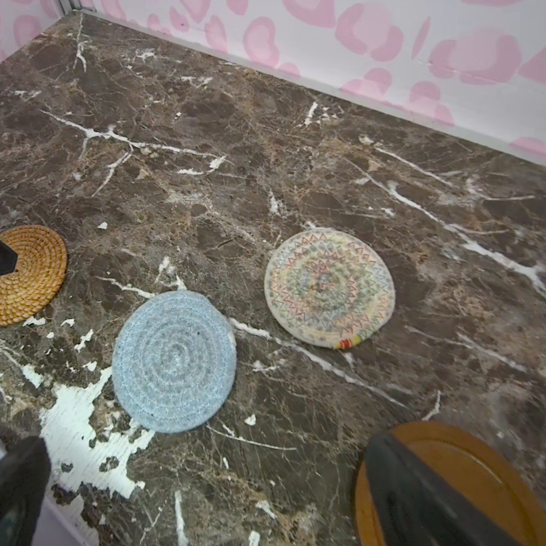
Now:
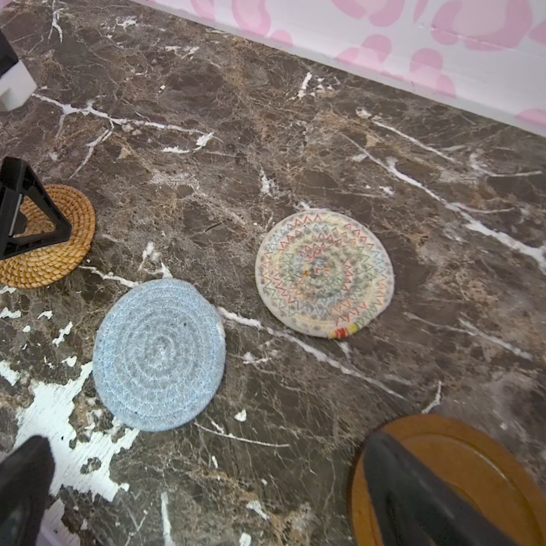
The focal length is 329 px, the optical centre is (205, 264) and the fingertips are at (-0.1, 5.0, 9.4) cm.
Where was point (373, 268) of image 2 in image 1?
[375, 284]
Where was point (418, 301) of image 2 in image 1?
[418, 316]
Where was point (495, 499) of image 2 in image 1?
[492, 502]
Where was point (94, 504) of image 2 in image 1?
[112, 500]
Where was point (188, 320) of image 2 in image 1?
[202, 329]
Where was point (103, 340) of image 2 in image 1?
[122, 347]
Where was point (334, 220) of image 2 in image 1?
[338, 239]
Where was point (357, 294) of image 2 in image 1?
[360, 308]
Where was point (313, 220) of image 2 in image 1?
[318, 238]
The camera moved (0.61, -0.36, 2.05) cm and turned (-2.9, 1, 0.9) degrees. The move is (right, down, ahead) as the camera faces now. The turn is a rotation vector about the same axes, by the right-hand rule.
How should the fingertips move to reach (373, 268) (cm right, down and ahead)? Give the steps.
Match in image 1: (375, 284)
Lens distortion: small
Corrected for the turn = (375, 284) rotated by (2.9, -1, -0.9) degrees = (368, 265)
Shift in x = 368 - 373 = -5 px, too small to triangulate
Depth ≈ 26.0 cm
Right of the camera = (x - centre x) × depth / focal length = (373 - 205) × 26.0 / 329 = 13.3 cm
Down from the camera = (y - centre y) × depth / focal length = (268 - 264) × 26.0 / 329 = 0.3 cm
From the fingertips = (right, down, depth) - fingertips = (13.3, 0.3, 26.0) - (-0.1, 5.0, 9.4) = (13.4, -4.7, 16.6) cm
Between the fingers? no
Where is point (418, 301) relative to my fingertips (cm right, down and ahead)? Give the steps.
Match in image 1: (418, 316)
Lens distortion: small
Corrected for the turn = (418, 316) rotated by (2.9, -1, -0.9) degrees = (409, 295)
Shift in x = 409 - 418 = -9 px, too small to triangulate
Depth ≈ 25.2 cm
Right of the camera ≈ 16.4 cm
Down from the camera ≈ 2.7 cm
From the fingertips = (right, down, depth) - fingertips = (16.4, 2.7, 25.2) - (-0.1, 5.0, 9.4) = (16.5, -2.3, 15.8) cm
Between the fingers? no
